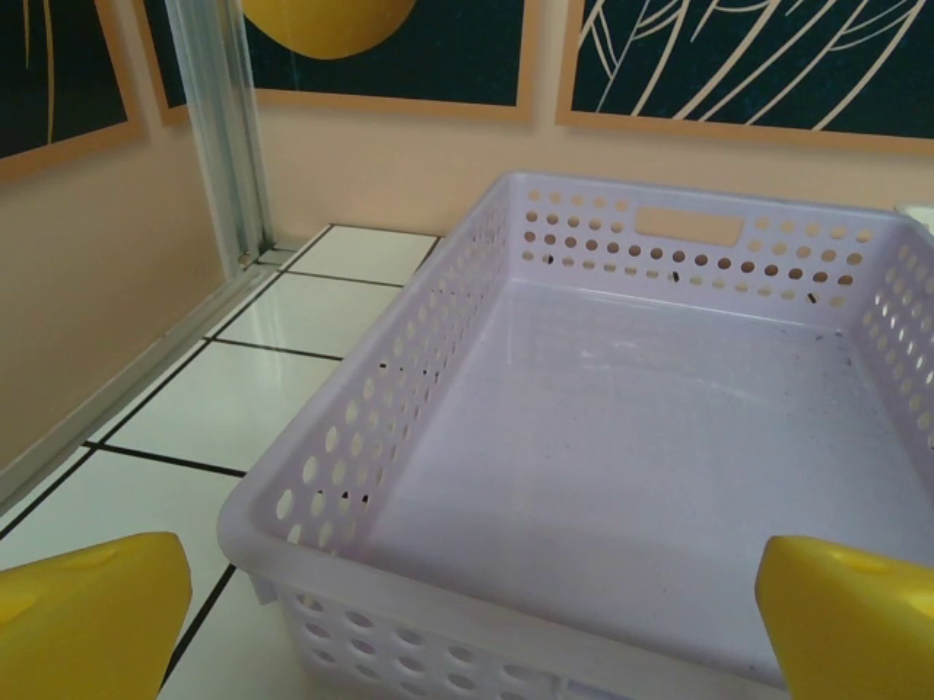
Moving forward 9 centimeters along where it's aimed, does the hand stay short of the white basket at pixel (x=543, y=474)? Yes.
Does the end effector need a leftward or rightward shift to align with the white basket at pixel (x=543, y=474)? right
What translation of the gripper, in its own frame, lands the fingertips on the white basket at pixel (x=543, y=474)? 3.5 centimeters to the right, 9.9 centimeters down, 14.9 centimeters forward.
